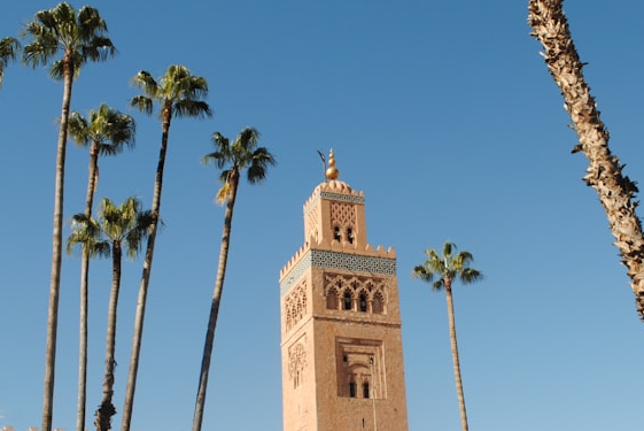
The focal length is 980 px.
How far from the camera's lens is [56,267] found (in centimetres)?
1754

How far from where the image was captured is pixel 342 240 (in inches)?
1650

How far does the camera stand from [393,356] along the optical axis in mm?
39166

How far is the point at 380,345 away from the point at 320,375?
124 inches

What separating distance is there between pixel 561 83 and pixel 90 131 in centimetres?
1364

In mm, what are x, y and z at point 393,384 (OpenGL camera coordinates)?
(2808, -6662, -38196)

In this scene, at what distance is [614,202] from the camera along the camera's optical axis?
8.14 m

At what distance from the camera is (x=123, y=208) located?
1972cm

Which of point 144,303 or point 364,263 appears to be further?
point 364,263

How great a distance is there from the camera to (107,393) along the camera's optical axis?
17.7 m

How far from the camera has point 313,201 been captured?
42.9m

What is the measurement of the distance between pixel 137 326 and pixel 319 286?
21.3 m

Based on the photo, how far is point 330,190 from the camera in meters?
42.6

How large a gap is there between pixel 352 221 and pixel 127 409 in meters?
25.1

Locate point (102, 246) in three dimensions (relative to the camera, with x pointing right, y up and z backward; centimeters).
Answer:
(-437, -63, -1973)

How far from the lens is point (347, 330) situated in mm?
39139

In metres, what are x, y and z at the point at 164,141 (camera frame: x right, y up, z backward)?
(-3.20, 1.49, -20.18)

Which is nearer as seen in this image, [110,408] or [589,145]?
[589,145]

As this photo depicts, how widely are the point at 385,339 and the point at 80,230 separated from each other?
21.6 meters

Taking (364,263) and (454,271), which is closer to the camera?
(454,271)

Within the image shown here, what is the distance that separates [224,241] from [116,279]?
2.45 m

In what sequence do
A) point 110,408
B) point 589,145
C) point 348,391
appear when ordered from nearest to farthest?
point 589,145 < point 110,408 < point 348,391

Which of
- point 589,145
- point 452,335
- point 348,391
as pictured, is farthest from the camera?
point 348,391
